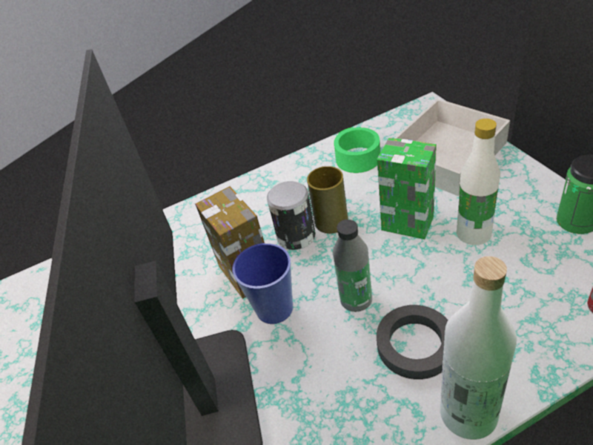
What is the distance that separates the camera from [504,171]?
1.059 metres

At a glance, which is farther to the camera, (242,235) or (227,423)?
(242,235)

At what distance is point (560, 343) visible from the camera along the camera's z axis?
2.576 ft

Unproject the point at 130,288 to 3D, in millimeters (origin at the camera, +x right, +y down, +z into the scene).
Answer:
(-182, 72, 593)

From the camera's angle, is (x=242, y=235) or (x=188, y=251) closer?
(x=242, y=235)

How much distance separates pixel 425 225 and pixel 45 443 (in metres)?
0.730

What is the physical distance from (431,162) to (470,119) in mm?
327

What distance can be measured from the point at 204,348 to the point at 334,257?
0.255 metres

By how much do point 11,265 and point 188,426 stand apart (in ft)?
6.344

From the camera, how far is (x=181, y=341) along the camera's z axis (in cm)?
65.8

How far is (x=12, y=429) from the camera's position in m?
0.819

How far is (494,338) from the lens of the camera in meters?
0.567

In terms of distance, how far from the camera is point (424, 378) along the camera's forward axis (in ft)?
2.544

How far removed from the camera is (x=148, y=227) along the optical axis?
29.91 inches

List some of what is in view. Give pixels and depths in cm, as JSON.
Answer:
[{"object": "bottle", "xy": [352, 268], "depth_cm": 80.1}, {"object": "mug", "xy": [327, 199], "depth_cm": 94.9}, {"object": "can", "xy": [291, 215], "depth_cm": 92.8}]

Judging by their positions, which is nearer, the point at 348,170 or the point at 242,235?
the point at 242,235

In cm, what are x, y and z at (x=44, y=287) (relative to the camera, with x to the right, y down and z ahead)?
(-47.5, 12.2, 102.4)

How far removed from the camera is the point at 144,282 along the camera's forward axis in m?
0.610
